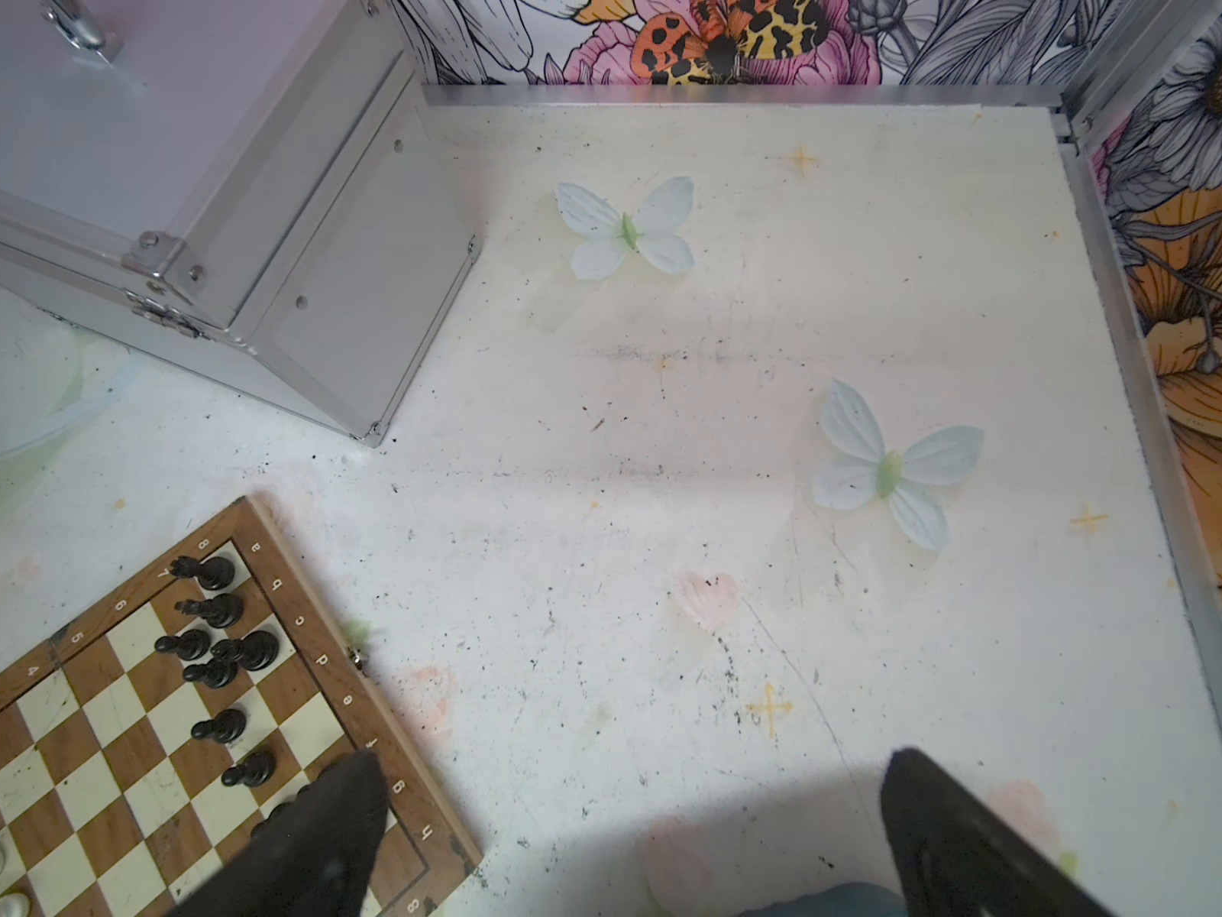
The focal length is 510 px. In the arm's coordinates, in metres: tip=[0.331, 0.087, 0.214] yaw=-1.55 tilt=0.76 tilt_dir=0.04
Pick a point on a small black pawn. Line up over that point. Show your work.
Small black pawn: at (223, 730)
Going straight down, the gripper lands at: (636, 690)
Gap right in the image: about -0.213 m
Gap up in the image: about -0.015 m
Image right, in the arm's axes = (cos(yaw), sin(yaw)) = (cos(-1.55), sin(-1.55)) = (0.021, -1.000)
Image up, in the arm's axes = (-sin(yaw), cos(yaw)) = (1.000, 0.021)
Move = gap right * image right + gap up * image up = -0.213 * (0.021, -1.000) + (-0.015) * (1.000, 0.021) = (-0.019, 0.213) m
Target = tip + move = (0.331, 0.087) + (-0.019, 0.213) = (0.312, 0.300) m
Length of the move = sqrt((-0.019)^2 + 0.213^2) = 0.214 m
Lined up before the move (within 0.02 m)? 0.214 >= 0.02, so no
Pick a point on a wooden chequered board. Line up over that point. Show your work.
Wooden chequered board: at (106, 807)
Going straight down, the gripper lands at: (636, 690)
Gap right in the image: about -0.273 m
Gap up in the image: about -0.049 m
Image right, in the arm's axes = (cos(yaw), sin(yaw)) = (cos(-1.55), sin(-1.55)) = (0.021, -1.000)
Image up, in the arm's axes = (-sin(yaw), cos(yaw)) = (1.000, 0.021)
Move = gap right * image right + gap up * image up = -0.273 * (0.021, -1.000) + (-0.049) * (1.000, 0.021) = (-0.055, 0.272) m
Target = tip + move = (0.331, 0.087) + (-0.055, 0.272) = (0.276, 0.359) m
Length of the move = sqrt((-0.055)^2 + 0.272^2) = 0.278 m
Lined up before the move (within 0.02 m)? 0.278 >= 0.02, so no
